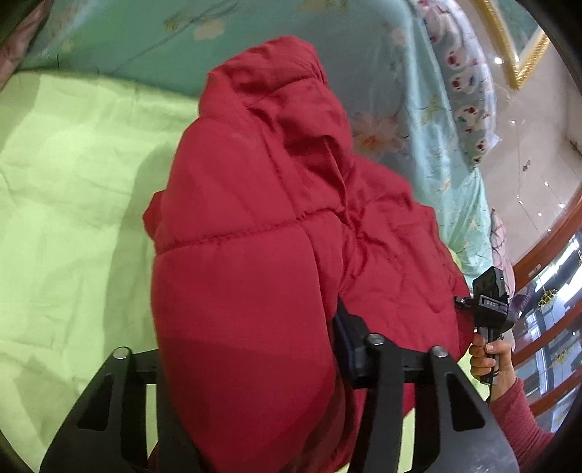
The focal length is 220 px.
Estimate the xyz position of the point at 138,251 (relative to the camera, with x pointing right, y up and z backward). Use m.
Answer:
(-0.104, -0.010, -0.141)

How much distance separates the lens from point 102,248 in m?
0.123

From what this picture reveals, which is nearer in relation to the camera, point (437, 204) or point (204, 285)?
point (204, 285)

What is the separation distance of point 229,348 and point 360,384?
48 mm

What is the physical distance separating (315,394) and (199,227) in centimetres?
7.3

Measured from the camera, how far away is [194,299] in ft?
0.215

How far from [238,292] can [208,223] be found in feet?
0.085

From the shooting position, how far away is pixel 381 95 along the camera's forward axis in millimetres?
244

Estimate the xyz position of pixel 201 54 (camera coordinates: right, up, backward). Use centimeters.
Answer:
(-8.7, 20.4, -17.6)

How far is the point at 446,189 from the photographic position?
1.557 feet

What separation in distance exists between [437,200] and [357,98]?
1.305 feet

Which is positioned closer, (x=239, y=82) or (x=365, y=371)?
(x=365, y=371)

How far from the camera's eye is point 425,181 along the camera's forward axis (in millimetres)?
401

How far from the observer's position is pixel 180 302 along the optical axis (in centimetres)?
6.5

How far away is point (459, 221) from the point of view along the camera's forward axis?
63.1 centimetres

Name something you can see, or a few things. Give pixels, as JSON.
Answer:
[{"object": "green bed sheet", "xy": [66, 189]}, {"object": "red padded jacket", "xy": [255, 255]}]

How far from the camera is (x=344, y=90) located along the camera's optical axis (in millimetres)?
240

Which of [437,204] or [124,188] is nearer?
[124,188]
